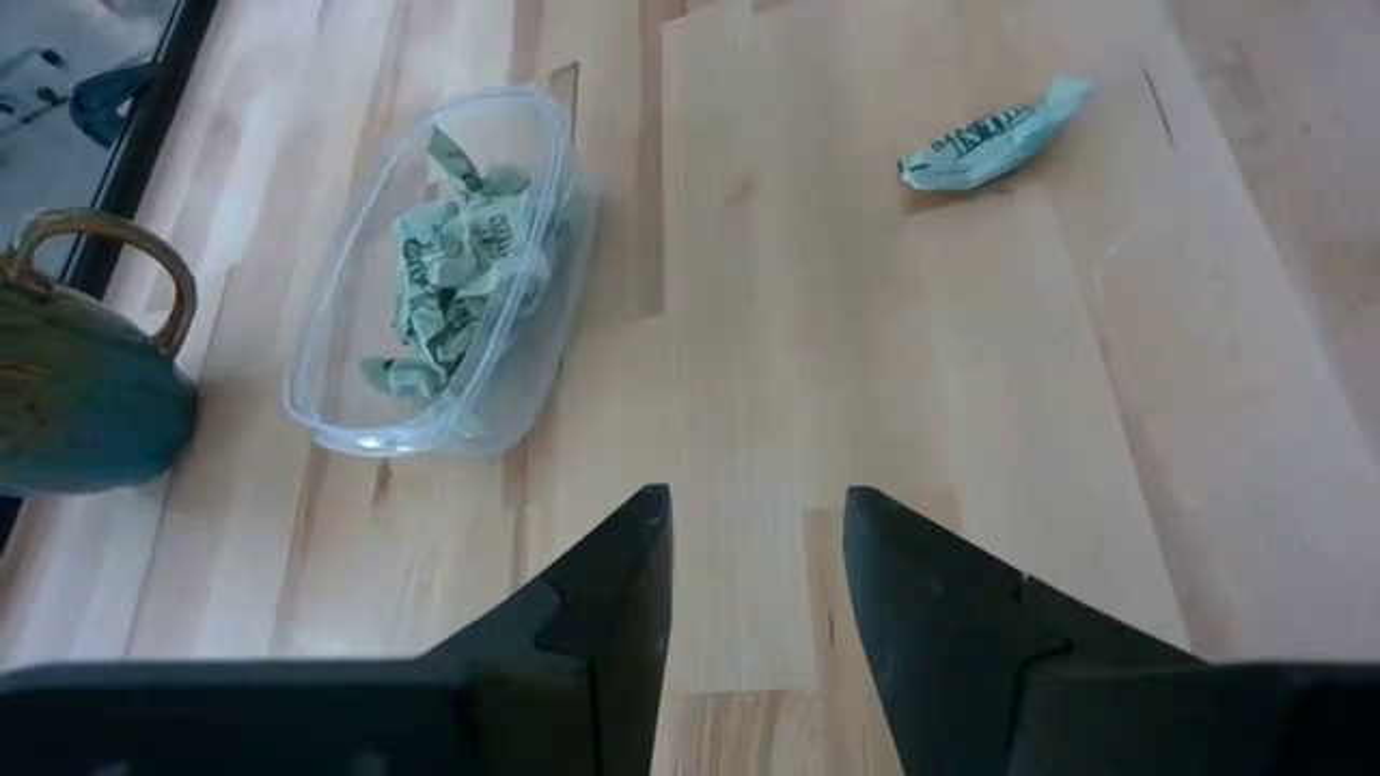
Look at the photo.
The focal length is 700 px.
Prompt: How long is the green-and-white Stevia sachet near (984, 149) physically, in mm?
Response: 57 millimetres

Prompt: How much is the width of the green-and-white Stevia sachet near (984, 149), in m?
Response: 0.018 metres

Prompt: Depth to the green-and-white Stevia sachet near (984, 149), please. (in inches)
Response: 8.6 inches

